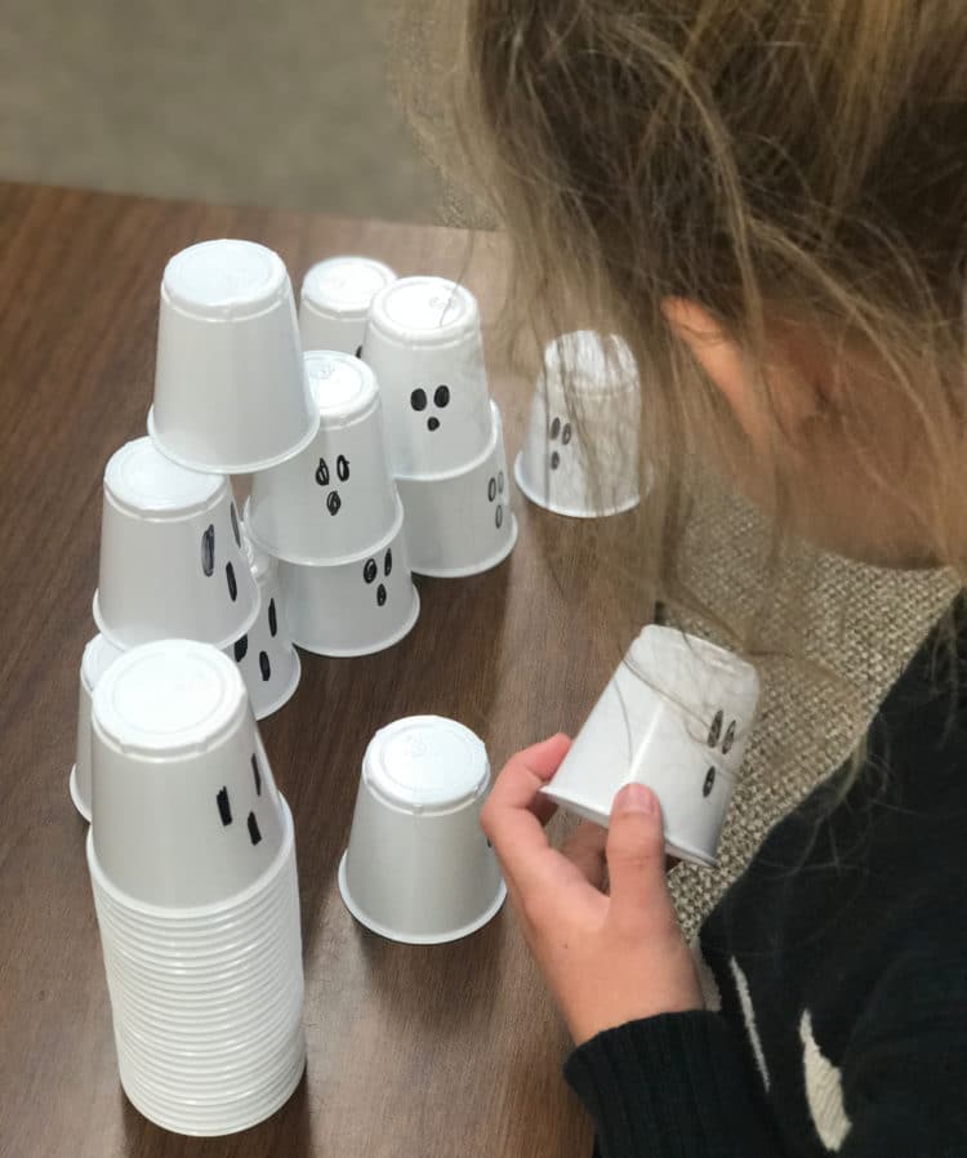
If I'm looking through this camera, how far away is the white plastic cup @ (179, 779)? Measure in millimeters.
Close to 775 millimeters.
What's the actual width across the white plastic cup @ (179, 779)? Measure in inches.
My estimate is 2.3 inches.
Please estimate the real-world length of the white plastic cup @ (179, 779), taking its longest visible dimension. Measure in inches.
I'd put the white plastic cup @ (179, 779) at 3.5 inches.
